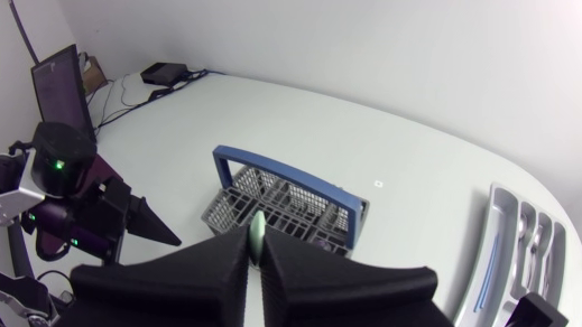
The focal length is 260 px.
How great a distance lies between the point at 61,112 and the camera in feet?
2.356

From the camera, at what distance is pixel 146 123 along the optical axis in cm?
78.9

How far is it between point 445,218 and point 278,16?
68.5cm

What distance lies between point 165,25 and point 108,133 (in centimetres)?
54.4

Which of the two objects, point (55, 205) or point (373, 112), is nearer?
point (55, 205)

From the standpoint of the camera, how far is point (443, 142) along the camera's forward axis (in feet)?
1.976

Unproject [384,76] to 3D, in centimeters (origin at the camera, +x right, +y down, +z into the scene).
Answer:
(26.1, -23.6, 64.2)

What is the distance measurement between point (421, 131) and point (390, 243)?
13.87 inches

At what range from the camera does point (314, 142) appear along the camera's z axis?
0.638 meters

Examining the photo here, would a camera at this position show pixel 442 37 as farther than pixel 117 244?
Yes

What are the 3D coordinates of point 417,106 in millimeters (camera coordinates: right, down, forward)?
(362, -157, 647)

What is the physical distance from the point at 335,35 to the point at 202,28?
0.529 meters

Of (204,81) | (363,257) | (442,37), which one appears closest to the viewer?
(363,257)

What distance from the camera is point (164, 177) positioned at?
0.599 m

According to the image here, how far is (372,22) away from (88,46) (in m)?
2.222

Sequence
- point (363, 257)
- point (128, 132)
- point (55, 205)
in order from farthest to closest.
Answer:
1. point (128, 132)
2. point (363, 257)
3. point (55, 205)

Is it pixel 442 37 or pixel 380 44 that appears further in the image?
pixel 380 44

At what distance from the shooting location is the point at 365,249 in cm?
43.7

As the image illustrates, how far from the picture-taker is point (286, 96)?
79.5 centimetres

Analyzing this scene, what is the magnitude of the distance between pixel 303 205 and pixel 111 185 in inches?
10.23

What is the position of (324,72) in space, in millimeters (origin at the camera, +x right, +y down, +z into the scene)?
(107, -275, 737)

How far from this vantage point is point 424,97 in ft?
2.017

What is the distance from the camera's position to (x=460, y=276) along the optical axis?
369 millimetres
